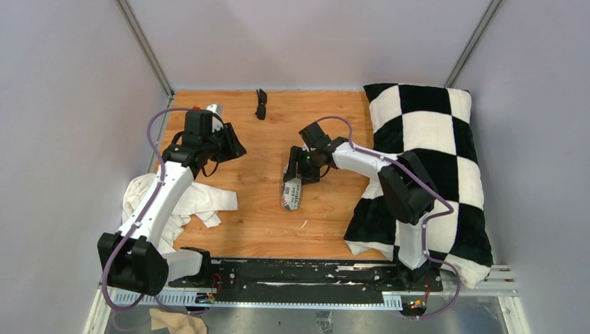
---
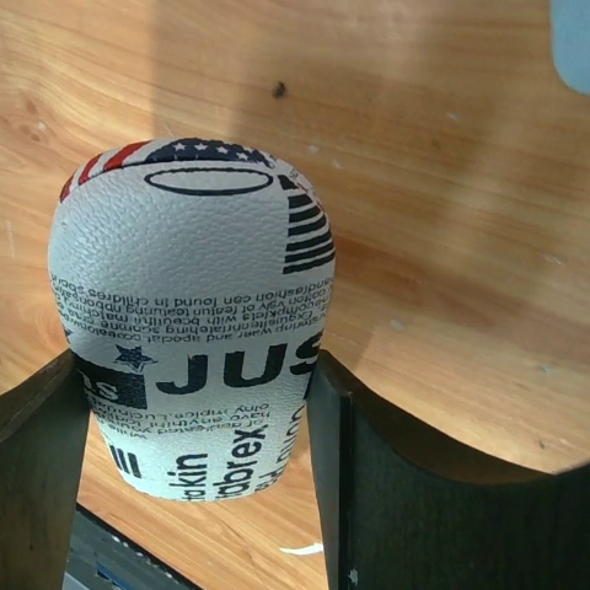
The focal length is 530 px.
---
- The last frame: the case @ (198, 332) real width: 6.2 cm
